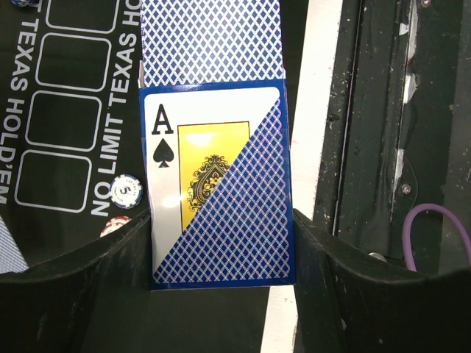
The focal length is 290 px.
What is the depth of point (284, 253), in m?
0.123
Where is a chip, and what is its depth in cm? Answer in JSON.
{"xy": [125, 187], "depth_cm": 35.0}
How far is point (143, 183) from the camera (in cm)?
36.3
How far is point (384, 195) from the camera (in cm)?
35.4
